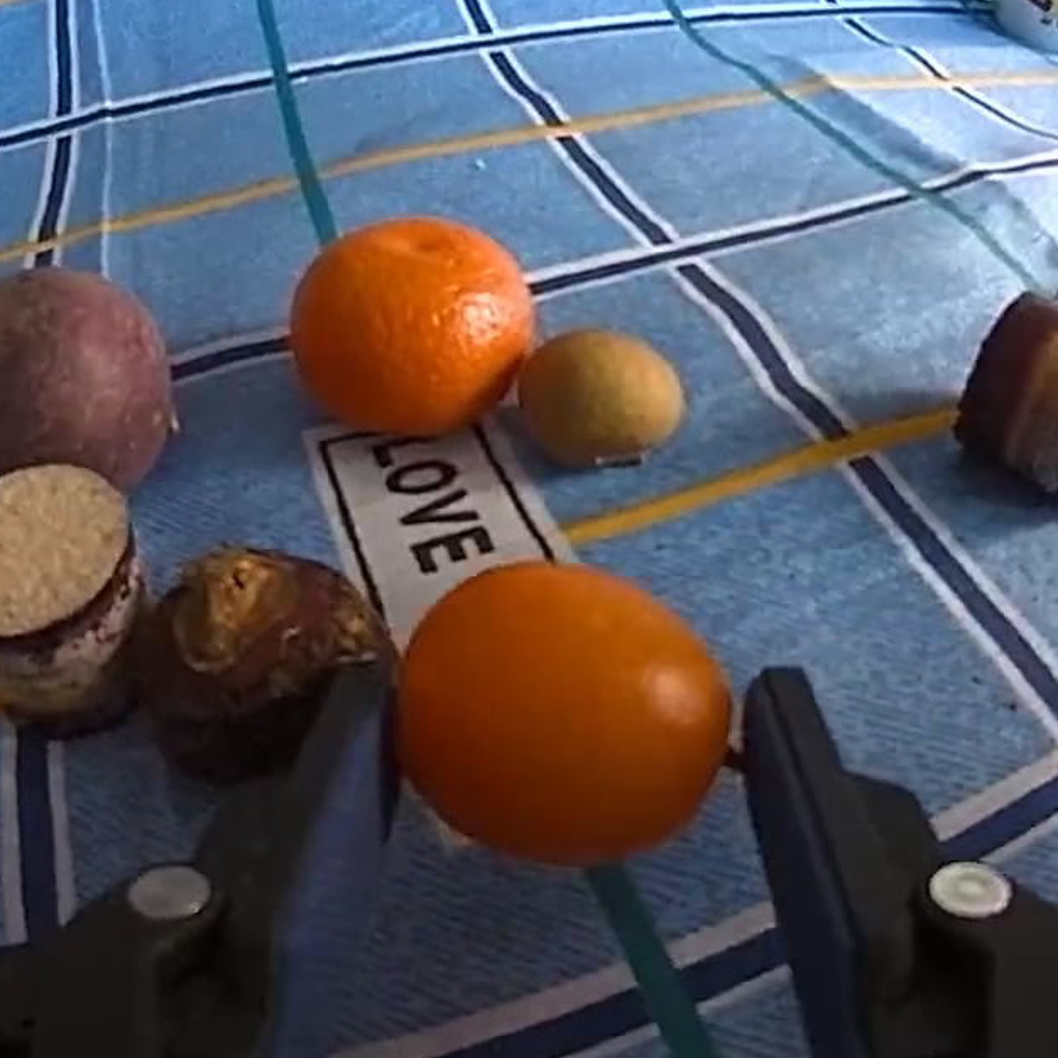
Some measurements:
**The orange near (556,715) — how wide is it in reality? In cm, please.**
Looks like 3.7 centimeters.

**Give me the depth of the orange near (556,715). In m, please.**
I'd say 0.105 meters.

